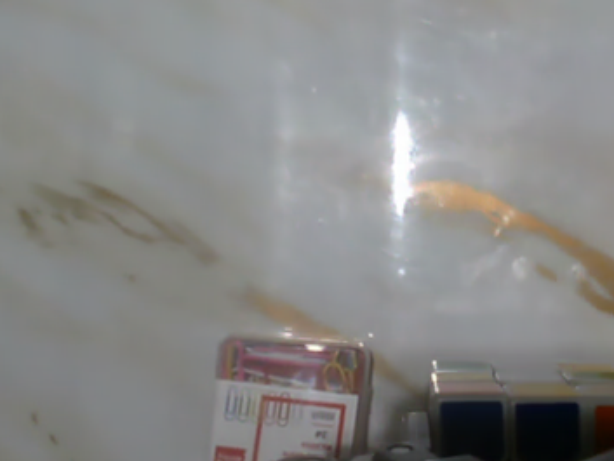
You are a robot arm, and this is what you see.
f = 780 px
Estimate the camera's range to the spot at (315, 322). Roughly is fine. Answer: Approximately 29 cm
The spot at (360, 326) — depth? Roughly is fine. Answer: Approximately 29 cm
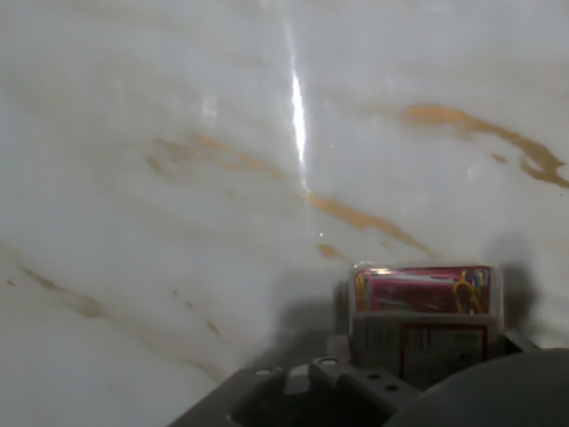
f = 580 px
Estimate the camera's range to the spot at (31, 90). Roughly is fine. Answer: Approximately 33 cm
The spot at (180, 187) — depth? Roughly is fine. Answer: Approximately 33 cm
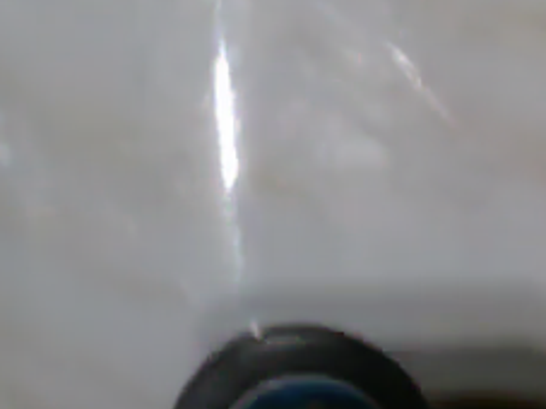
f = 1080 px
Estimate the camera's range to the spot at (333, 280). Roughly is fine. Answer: Approximately 31 cm
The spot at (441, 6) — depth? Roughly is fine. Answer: Approximately 31 cm
